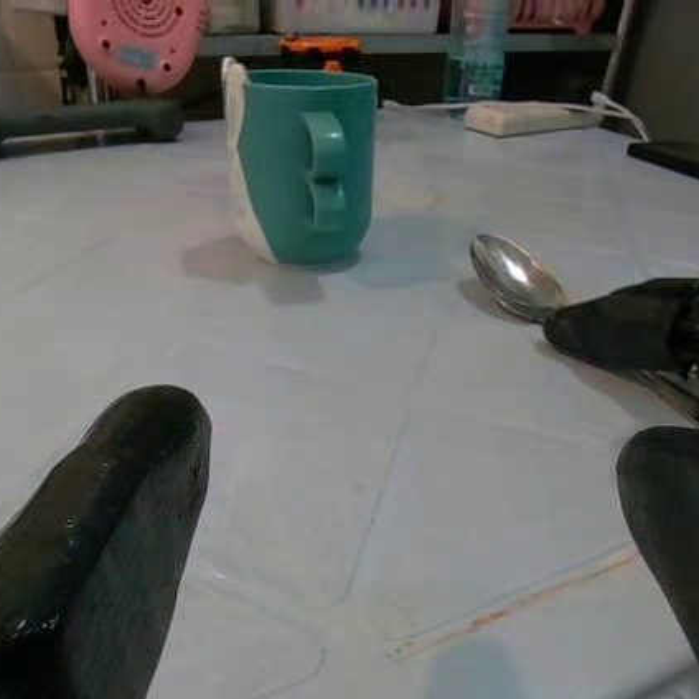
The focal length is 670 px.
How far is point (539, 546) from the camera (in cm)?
20.5
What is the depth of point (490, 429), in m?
0.256
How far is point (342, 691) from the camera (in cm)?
16.2
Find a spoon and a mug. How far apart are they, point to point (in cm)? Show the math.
Spoon: at (511, 274), depth ≈ 33.7 cm
Mug: at (310, 164), depth ≈ 32.8 cm
Gap across the image ≈ 11.3 cm
Depth gap = 33.7 − 32.8 = 0.9 cm
Total distance = √(gap across the image² + depth gap²) = √(11.3² + 0.9²) = 11.3 cm
